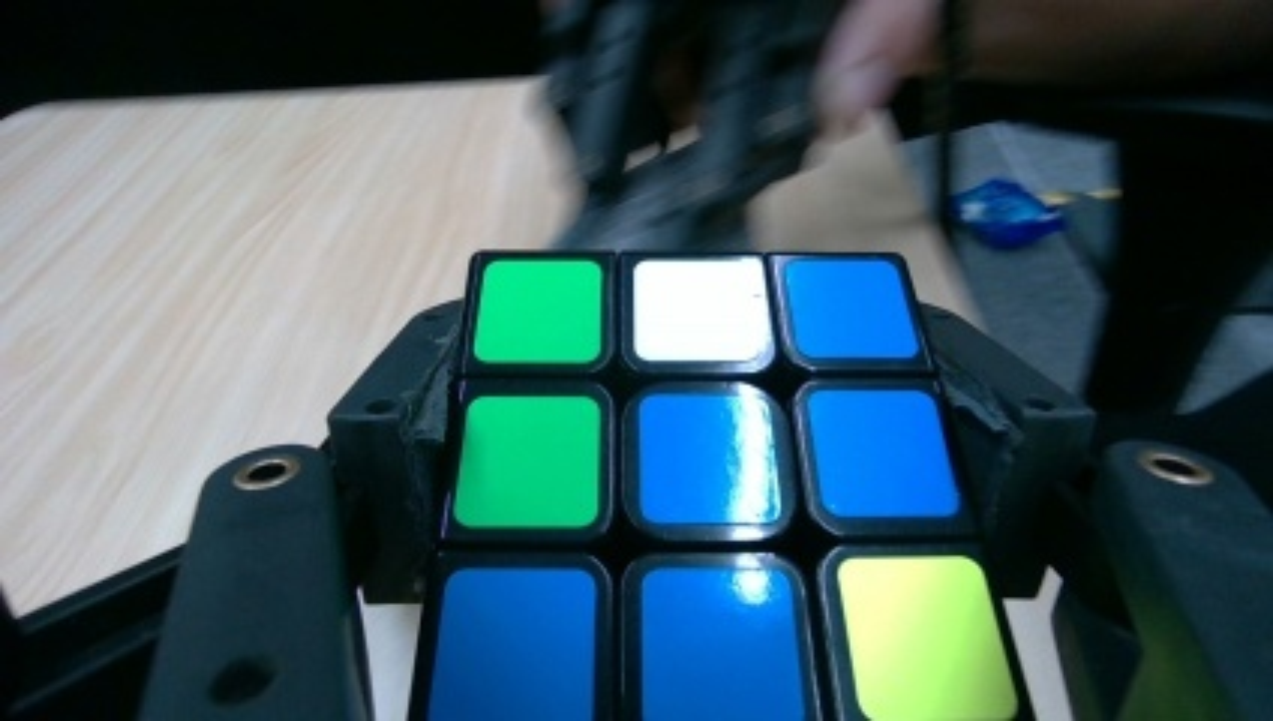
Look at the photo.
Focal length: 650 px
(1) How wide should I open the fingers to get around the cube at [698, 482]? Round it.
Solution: 2 centimeters
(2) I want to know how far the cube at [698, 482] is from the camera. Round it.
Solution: 7 centimeters
